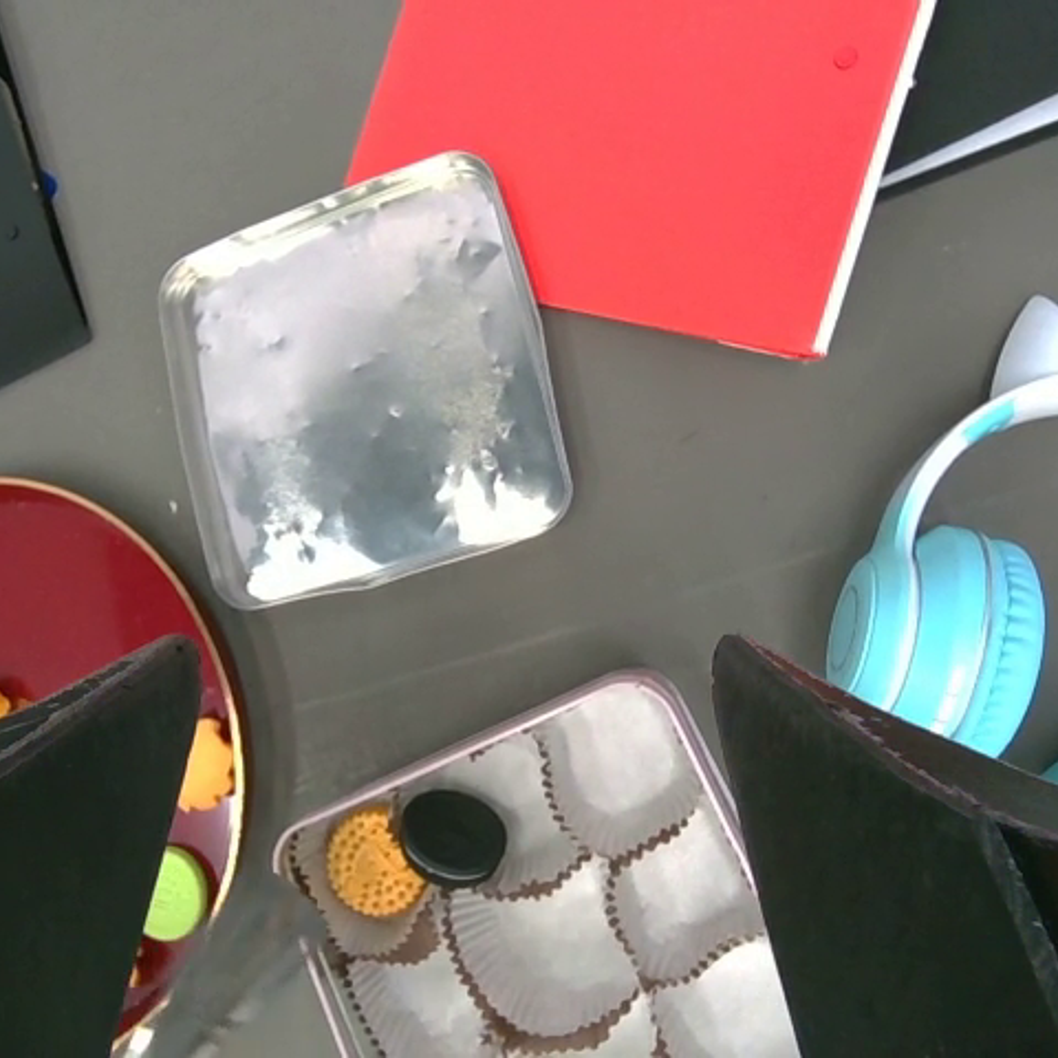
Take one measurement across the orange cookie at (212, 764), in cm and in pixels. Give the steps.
True size ≈ 4.0 cm
Edge pixels: (201, 809), (222, 728)
Size in pixels = √((222 - 201)² + (809 - 728)²) = 84 px
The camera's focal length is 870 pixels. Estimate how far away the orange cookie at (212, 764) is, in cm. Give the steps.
Depth = focal length × true size / size in pixels = 870 × 4.0 / 84 = 41.4 cm
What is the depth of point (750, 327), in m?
0.352
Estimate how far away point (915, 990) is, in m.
0.083
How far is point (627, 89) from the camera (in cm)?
37.7
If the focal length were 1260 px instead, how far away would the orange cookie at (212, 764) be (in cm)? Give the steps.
Depth = focal length × true size / size in pixels = 1260 × 4.0 / 84 = 60.0 cm
